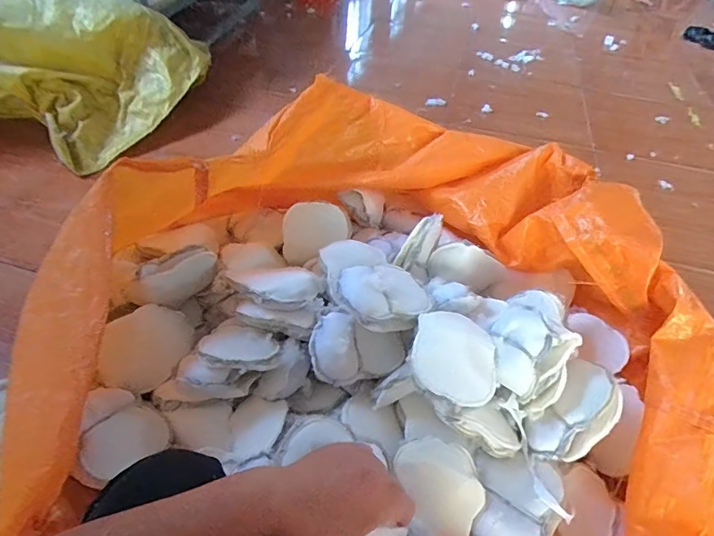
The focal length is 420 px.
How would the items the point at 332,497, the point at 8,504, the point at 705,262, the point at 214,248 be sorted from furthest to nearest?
the point at 705,262 > the point at 214,248 > the point at 8,504 > the point at 332,497

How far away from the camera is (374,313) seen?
0.70 meters

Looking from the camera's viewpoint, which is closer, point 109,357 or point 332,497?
point 332,497

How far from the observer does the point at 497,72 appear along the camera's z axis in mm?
2126

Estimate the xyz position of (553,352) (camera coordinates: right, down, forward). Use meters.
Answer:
(0.320, 0.137, 0.689)

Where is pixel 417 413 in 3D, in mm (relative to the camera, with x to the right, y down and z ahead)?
(106, 255, 738)

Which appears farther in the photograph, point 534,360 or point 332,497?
point 534,360

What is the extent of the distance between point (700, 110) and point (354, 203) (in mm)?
1768

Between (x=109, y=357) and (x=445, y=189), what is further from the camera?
(x=445, y=189)

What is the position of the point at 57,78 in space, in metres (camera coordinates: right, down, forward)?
(-0.962, -0.610, 1.358)

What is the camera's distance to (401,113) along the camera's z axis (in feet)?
3.54

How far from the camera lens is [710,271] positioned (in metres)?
1.23

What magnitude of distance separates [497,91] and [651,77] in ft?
2.64

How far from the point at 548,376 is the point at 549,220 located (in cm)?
32.2

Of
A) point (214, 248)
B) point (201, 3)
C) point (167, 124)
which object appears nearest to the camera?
point (214, 248)

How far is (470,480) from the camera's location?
63.5cm

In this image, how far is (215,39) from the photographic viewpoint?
2.00 metres

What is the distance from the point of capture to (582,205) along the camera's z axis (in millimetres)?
821

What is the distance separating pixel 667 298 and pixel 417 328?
41.7 cm

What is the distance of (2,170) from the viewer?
1.13 m

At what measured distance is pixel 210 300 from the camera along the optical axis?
0.90 m

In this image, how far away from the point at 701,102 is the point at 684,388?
1.85 meters

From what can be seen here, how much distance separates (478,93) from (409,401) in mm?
1632
